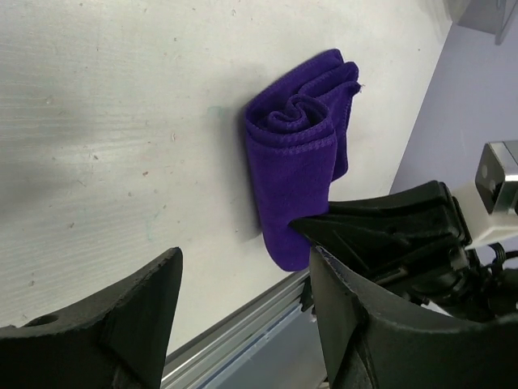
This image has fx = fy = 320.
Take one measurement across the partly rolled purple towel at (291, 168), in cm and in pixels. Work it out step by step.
Physical size ≈ 18.1 cm
Edges: (276, 263), (309, 59)
Size in the image = √((309 − 276)² + (263 − 59)²) = 207 px
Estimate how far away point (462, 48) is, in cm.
61.3
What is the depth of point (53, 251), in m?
0.17
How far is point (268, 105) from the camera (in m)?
0.24
